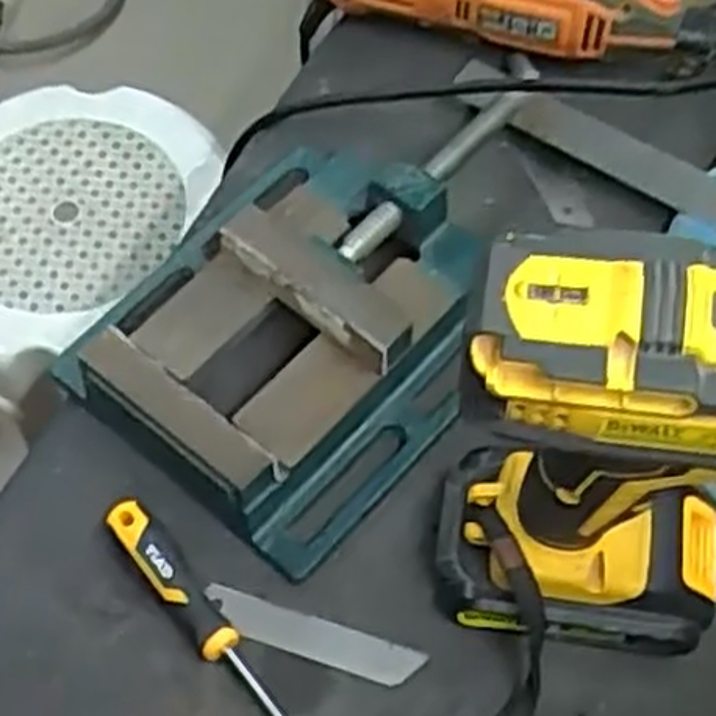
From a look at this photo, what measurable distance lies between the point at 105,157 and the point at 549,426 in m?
0.757

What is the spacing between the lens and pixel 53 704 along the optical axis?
0.446 m

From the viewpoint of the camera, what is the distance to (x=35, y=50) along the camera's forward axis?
161.3cm

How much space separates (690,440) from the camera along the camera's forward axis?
310 millimetres

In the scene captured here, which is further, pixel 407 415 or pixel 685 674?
pixel 407 415

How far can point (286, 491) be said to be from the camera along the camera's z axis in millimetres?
477

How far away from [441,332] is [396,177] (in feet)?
0.250

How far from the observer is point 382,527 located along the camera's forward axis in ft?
1.597

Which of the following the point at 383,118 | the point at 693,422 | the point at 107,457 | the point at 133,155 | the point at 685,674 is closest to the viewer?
the point at 693,422

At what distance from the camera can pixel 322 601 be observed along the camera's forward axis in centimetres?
47.0

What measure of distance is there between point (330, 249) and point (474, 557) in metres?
0.159

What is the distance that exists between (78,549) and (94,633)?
4.0cm

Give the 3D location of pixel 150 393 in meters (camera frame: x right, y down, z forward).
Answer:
(-0.090, 0.016, 0.465)

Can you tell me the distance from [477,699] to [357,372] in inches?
5.99

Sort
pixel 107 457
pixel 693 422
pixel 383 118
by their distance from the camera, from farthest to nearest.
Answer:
pixel 383 118 → pixel 107 457 → pixel 693 422

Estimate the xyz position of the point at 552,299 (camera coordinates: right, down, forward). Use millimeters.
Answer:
(54, -16, 309)

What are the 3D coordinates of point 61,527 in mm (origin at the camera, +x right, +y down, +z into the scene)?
(-135, 78, 485)

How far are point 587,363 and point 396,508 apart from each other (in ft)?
0.685

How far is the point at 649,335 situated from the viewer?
11.66 inches

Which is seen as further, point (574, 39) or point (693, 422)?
point (574, 39)

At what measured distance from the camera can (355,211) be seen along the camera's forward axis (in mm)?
546

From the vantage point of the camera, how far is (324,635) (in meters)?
0.461

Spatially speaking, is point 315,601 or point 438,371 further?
point 438,371
